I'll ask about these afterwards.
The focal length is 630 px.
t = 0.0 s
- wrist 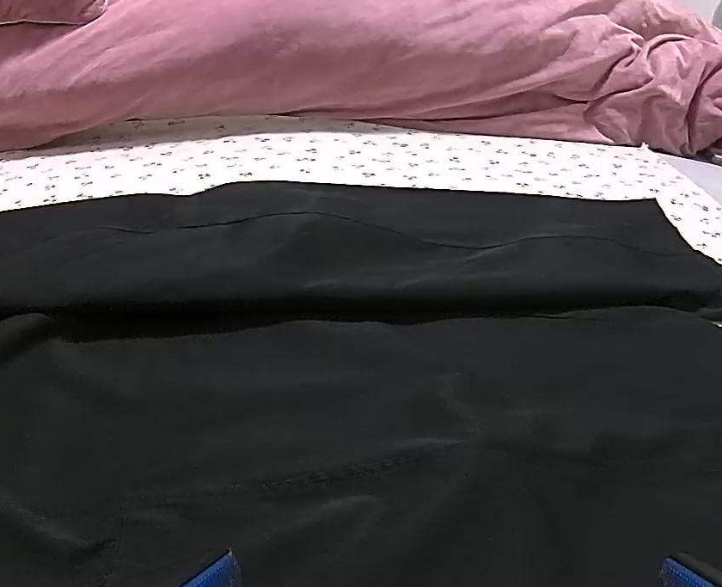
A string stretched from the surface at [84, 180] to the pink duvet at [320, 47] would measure 28 cm.
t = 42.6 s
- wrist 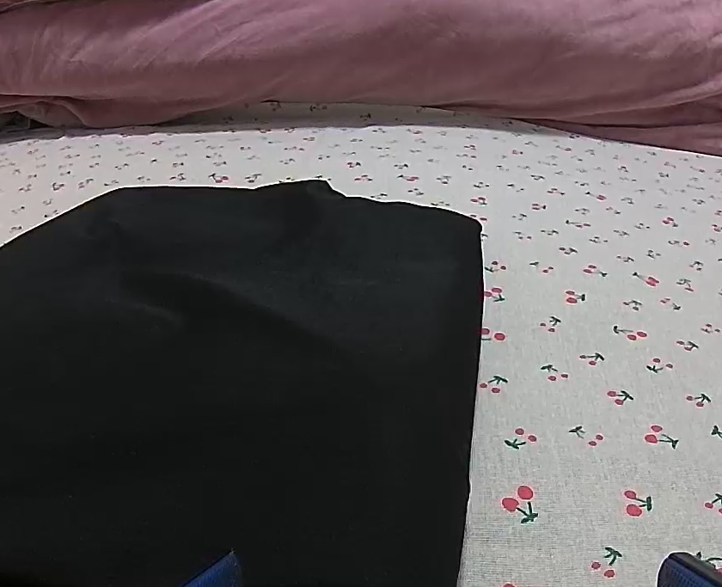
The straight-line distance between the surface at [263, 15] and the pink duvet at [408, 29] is 15 cm.
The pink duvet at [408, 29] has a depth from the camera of 61 cm.
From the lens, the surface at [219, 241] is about 33 cm away.
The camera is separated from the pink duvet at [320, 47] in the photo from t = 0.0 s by 67 cm.
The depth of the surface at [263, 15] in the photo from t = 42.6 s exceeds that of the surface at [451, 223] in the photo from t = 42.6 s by 25 cm.
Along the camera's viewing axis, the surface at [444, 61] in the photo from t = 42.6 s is 63 cm out.
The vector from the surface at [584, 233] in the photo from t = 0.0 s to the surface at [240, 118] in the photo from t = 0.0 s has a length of 44 cm.
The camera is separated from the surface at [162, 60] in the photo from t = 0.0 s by 64 cm.
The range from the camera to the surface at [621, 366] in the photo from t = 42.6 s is 28 cm.
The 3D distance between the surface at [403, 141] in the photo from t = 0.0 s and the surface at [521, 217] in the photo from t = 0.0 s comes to 23 cm.
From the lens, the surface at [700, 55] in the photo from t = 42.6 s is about 63 cm away.
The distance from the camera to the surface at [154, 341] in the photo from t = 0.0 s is 33 cm.
